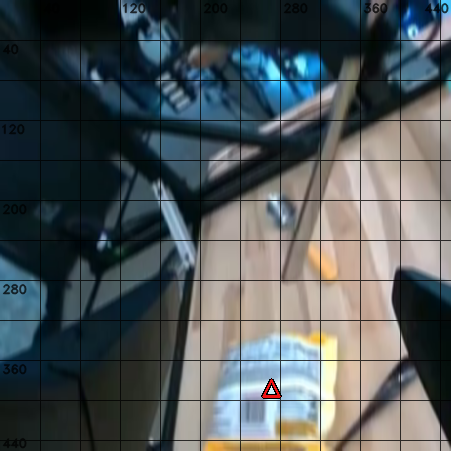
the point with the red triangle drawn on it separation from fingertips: 30.1 cm
